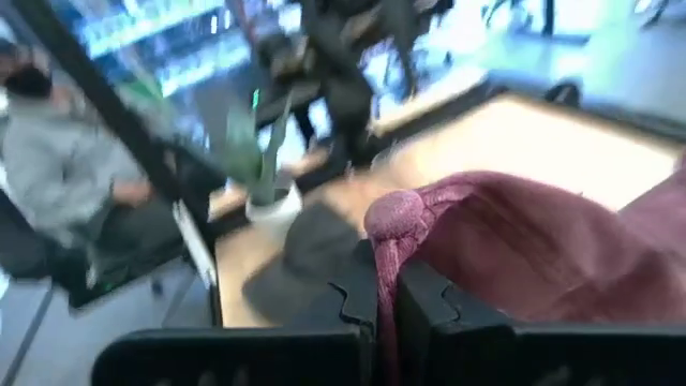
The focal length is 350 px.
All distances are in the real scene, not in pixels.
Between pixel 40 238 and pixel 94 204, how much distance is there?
0.846 metres

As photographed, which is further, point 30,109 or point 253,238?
point 30,109

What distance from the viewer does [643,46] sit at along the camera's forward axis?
98.35 inches

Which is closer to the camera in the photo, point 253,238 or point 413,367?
point 413,367

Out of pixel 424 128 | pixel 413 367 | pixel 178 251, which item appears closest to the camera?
pixel 413 367

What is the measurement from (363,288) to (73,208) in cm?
159.2

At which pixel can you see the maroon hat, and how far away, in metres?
[391,219], 0.095 metres

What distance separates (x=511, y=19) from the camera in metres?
3.702

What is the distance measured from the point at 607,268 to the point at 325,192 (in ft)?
1.993

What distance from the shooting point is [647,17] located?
110.39 inches

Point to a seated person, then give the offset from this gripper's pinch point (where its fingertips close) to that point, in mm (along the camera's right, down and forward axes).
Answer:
[74, 171], offset (-1072, -109, 1209)

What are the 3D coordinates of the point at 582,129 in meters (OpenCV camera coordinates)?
(0.422, -0.118, 0.622)

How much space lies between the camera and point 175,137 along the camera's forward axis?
58.0 cm

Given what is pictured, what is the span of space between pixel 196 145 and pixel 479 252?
51.9 cm

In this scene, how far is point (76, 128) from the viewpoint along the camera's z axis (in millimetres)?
1349

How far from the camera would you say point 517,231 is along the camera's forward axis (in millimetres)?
134

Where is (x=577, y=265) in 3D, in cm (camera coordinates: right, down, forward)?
(8.9, 2.8, 13.5)

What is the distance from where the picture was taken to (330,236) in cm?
53.7

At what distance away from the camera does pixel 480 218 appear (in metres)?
0.135
